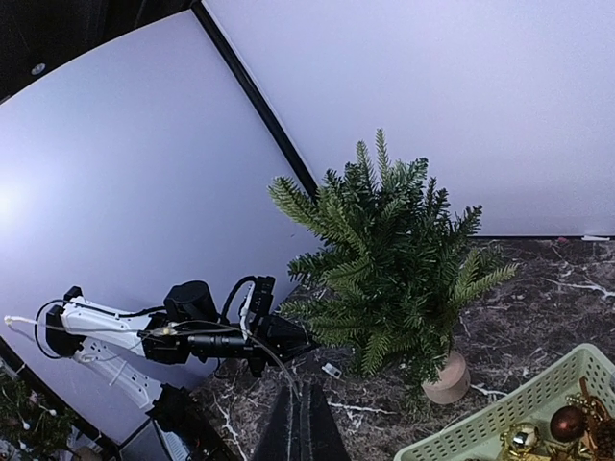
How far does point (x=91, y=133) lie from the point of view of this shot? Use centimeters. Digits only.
71.2
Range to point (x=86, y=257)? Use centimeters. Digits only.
70.6
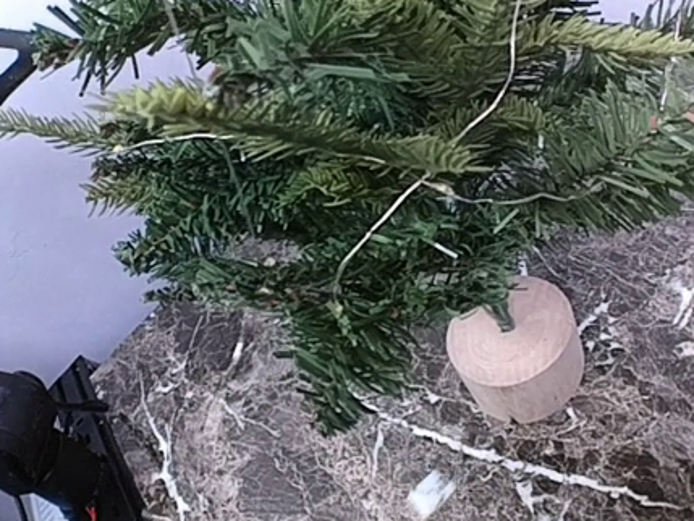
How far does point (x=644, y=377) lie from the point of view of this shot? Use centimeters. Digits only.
29.0
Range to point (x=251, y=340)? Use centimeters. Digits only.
48.8
